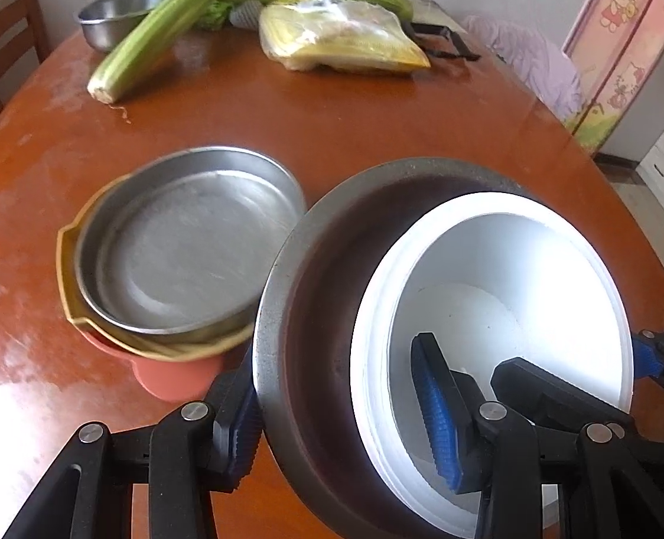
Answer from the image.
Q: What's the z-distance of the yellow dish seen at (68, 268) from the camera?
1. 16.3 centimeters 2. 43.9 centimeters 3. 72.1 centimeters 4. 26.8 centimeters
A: 1
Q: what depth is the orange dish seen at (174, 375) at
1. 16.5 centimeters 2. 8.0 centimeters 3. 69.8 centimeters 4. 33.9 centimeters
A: 1
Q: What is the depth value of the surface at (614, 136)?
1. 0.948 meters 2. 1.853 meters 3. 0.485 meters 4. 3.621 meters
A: 2
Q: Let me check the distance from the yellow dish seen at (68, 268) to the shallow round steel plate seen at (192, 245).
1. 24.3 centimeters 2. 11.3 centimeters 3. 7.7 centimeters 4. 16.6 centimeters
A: 3
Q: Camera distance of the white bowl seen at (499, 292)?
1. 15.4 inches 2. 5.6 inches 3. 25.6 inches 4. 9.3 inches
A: 2
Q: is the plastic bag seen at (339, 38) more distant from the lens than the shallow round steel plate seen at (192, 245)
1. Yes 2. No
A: 1
